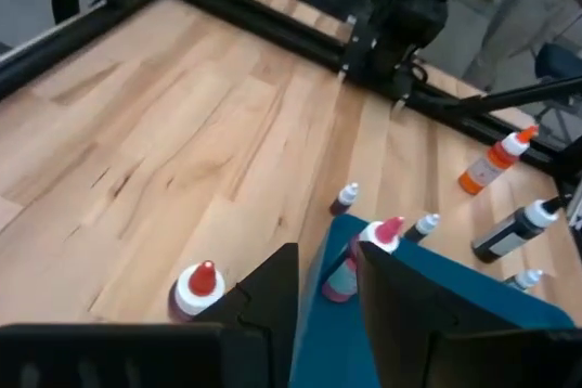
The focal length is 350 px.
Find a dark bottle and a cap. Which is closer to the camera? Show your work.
Dark bottle: pixel (528, 221), depth: about 37.9 cm
Cap: pixel (203, 277), depth: about 19.5 cm
Compare the depths: 19.5 < 37.9
Closer: cap
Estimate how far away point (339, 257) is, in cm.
30.0
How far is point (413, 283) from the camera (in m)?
0.076
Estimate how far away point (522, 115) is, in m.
0.726
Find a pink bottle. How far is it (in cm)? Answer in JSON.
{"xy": [340, 287], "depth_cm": 30.9}
